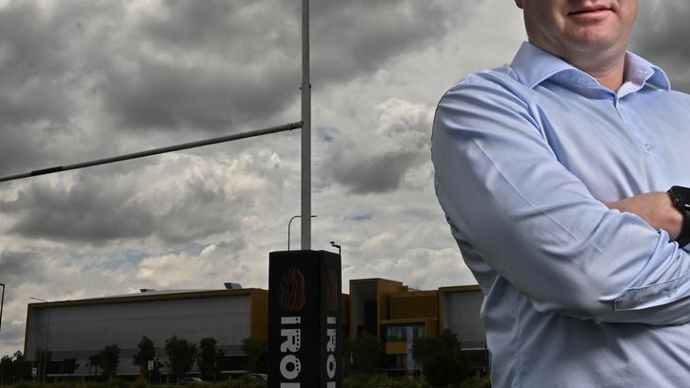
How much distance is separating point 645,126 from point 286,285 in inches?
236

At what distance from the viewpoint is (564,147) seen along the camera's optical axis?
6.65ft

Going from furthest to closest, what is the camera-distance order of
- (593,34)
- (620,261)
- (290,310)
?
(290,310)
(593,34)
(620,261)

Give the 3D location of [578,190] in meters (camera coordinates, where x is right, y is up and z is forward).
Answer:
(0.50, 0.01, 1.85)

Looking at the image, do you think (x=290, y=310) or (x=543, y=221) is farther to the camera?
(x=290, y=310)

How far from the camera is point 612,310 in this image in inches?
68.6

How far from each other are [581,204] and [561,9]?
1.85ft

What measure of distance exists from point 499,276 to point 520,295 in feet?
0.23

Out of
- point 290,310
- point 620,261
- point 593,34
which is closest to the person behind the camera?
point 620,261

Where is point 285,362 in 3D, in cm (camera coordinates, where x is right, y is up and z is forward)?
(-51, -147, 784)

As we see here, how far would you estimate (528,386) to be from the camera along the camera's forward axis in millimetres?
1844

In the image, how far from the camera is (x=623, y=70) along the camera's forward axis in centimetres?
229

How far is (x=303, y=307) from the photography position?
308 inches

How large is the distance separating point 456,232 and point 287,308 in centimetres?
596

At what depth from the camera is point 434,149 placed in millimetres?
2089

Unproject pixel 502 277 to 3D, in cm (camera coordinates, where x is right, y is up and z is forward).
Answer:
(35, -18, 195)

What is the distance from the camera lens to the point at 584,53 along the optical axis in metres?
2.13

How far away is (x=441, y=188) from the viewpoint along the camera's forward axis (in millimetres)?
2027

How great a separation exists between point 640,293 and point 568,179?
28 centimetres

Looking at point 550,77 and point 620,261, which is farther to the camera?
point 550,77

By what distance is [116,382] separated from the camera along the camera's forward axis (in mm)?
57156

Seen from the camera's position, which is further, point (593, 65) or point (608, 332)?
point (593, 65)

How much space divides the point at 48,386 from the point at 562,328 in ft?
208
